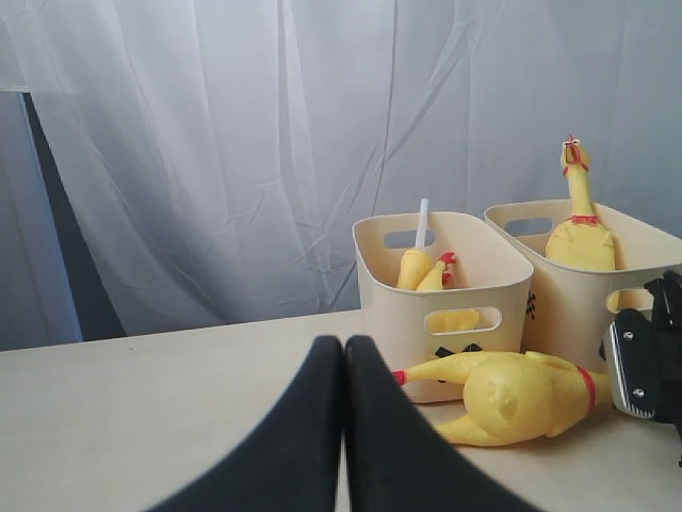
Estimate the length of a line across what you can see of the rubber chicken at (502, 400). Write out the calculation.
Real span ~ 8.5 cm
Endpoints: (502, 352), (502, 445)
Apparent span = 445 - 352 = 93 px
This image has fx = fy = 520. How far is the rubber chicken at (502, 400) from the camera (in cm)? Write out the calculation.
Depth = focal length * real span / apparent span = 520 * 8.5 / 93 = 47.5 cm
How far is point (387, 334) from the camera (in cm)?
56.3
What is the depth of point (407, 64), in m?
0.807
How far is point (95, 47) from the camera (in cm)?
79.1
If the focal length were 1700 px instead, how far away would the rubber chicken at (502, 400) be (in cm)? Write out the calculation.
Depth = focal length * real span / apparent span = 1700 * 8.5 / 93 = 155.4 cm
